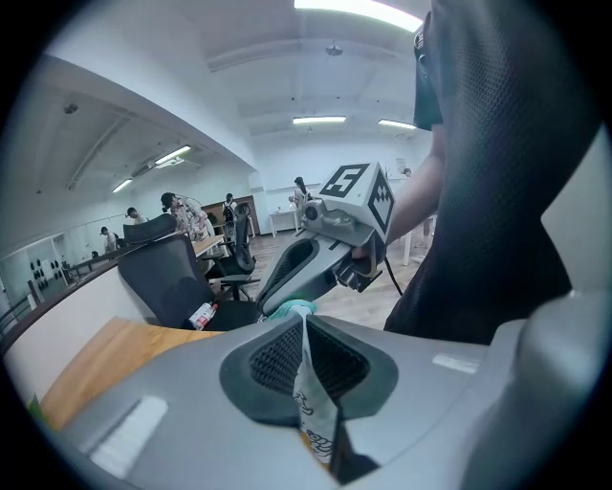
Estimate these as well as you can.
whats closer to the camera the spot at pixel (327, 122) or the spot at pixel (246, 204)
=> spot at pixel (246, 204)
If I'm looking through this camera, how far away is the spot at pixel (255, 226)? (in metres) Round it. Digits only.
=> 4.3
In this picture, how far from the camera is the spot at pixel (330, 139)? (in metres) Round it. Digits only.
=> 3.5
please estimate depth for the spot at pixel (192, 171)
(in metres) Round it. Digits only.
=> 3.5
Check whether the distance from the camera to the spot at pixel (282, 222) is below 2 meters. (yes/no)
=> no
